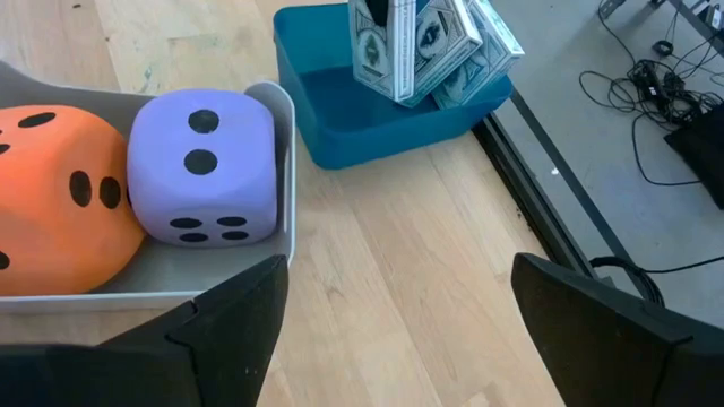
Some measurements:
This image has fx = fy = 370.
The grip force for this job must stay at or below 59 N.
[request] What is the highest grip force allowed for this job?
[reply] 59 N
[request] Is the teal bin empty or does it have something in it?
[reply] It has some patterned boxes in it.
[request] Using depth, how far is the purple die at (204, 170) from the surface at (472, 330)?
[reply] 22.8 cm.
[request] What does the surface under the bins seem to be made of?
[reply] Light-coloured wood
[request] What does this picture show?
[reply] A dark two-fingered gripper is over a light wooden surface with a grey bin holding an orange and a purple die, a teal bin holding patterned card-style boxes, and tangled black cables off to the right.
